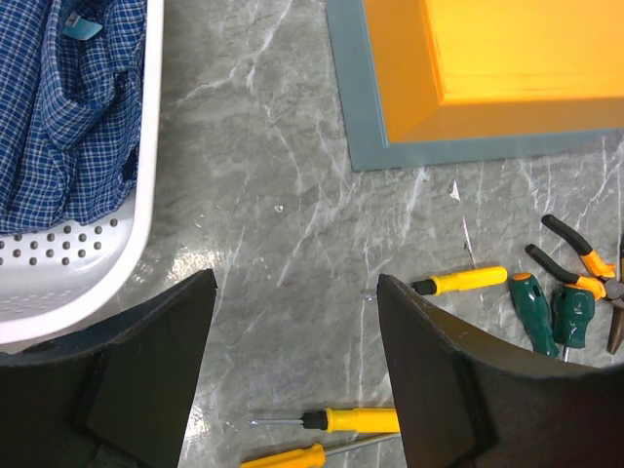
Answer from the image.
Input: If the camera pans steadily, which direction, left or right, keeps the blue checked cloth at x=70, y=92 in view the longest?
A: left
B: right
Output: A
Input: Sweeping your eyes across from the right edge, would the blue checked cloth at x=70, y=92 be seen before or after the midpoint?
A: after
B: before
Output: A
